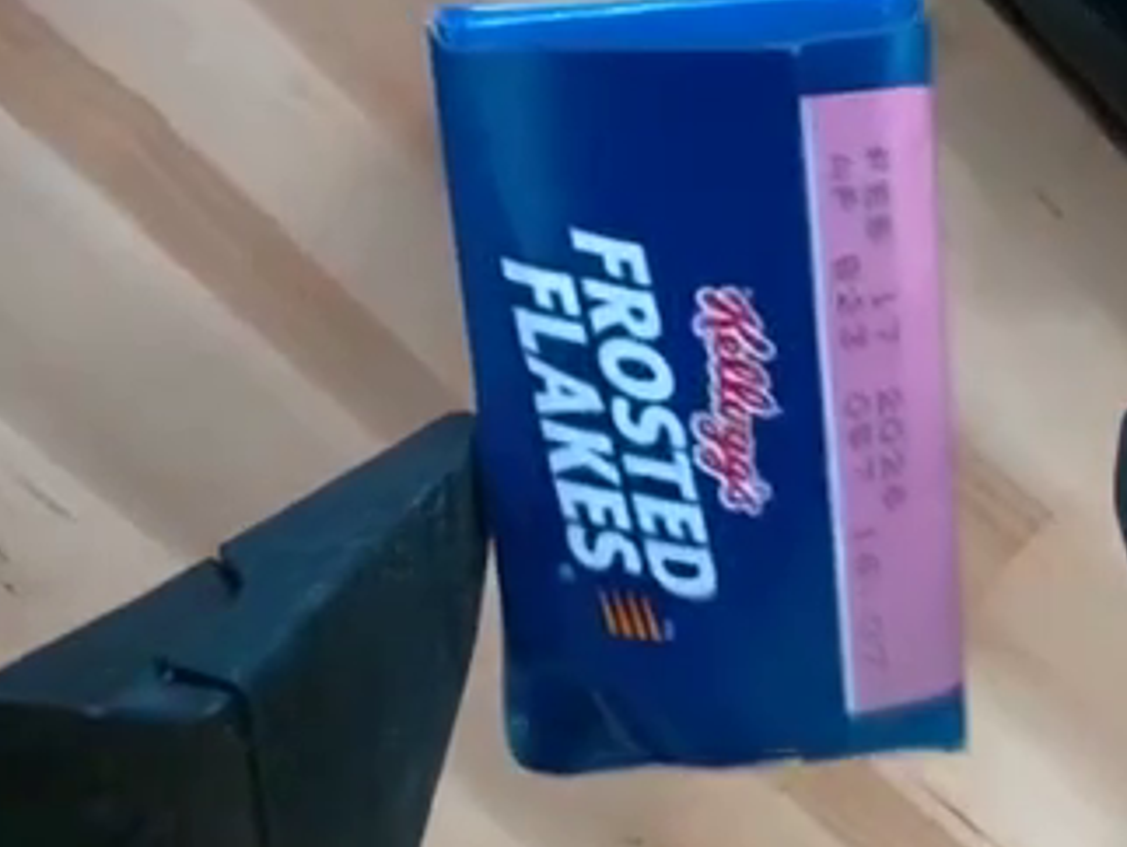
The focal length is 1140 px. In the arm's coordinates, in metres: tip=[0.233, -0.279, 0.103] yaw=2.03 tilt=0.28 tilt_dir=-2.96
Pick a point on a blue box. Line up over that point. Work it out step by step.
Blue box: at (694, 474)
Going straight down, the gripper lands at: (823, 460)
Gap right in the image ≈ -0.013 m
Gap up in the image ≈ 0.002 m
Image right, in the arm's axes = (cos(yaw), sin(yaw)) = (cos(2.03), sin(2.03)) = (-0.443, 0.896)
Image up, in the arm's axes = (-sin(yaw), cos(yaw)) = (-0.896, -0.443)
Move = gap right · image right + gap up · image up = -0.013 · (-0.443, 0.896) + 0.002 · (-0.896, -0.443) = (0.004, -0.013) m
Goal = tip + move = (0.233, -0.279) + (0.004, -0.013) = (0.237, -0.292) m
Length of the move = √(0.004² + (-0.013)²) = 0.014 m
Lined up before the move (within 0.02 m)? 0.014 < 0.02, so yes
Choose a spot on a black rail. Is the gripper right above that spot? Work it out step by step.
Black rail: at (1072, 57)
Going straight down, the gripper lands at: (823, 460)
Gap right in the image ≈ 0.062 m
Gap up in the image ≈ 0.048 m
Image right, in the arm's axes = (cos(yaw), sin(yaw)) = (cos(2.03), sin(2.03)) = (-0.443, 0.896)
Image up, in the arm's axes = (-sin(yaw), cos(yaw)) = (-0.896, -0.443)
Move = gap right · image right + gap up · image up = 0.062 · (-0.443, 0.896) + 0.048 · (-0.896, -0.443) = (-0.070, 0.034) m
Goal = tip + move = (0.233, -0.279) + (-0.070, 0.034) = (0.163, -0.245) m
Length of the move = √((-0.070)² + 0.034²) = 0.078 m
Lined up (within 0.02 m)? 0.078 ≥ 0.02, so no
